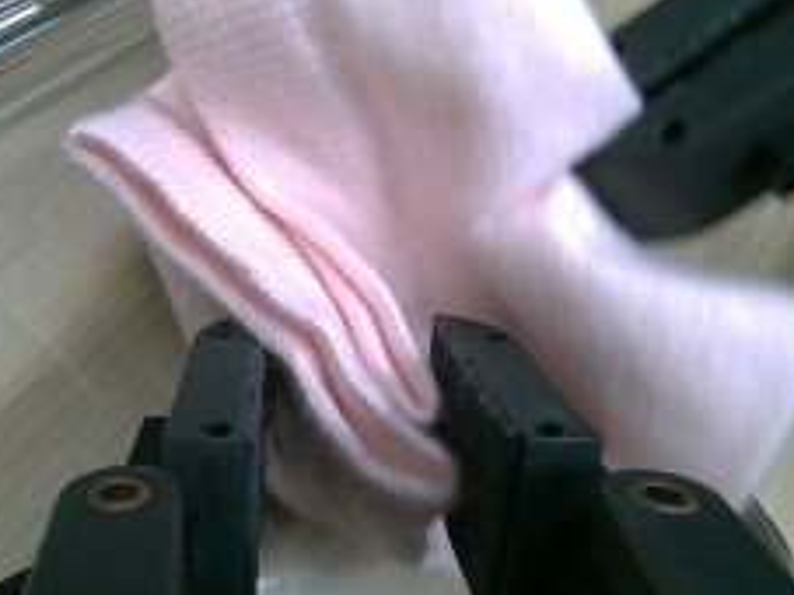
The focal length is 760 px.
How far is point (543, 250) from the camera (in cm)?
8.2
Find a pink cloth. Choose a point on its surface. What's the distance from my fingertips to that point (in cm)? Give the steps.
Where the fingertips would meet: at (365, 395), depth: about 11.2 cm
Pink cloth: at (379, 239), depth: about 8.8 cm
Ahead = object depth - fingertip depth = 8.8 - 11.2 = -2.4 cm
Right of the fingertips: about 0.0 cm
Down from the fingertips: about -1.8 cm
Distance = sqrt(ahead^2 + right^2 + down^2) = sqrt((-2.4)^2 + 0.0^2 + (-1.8)^2) = 3.0 cm
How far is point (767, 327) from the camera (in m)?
0.08
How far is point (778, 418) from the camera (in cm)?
8.0
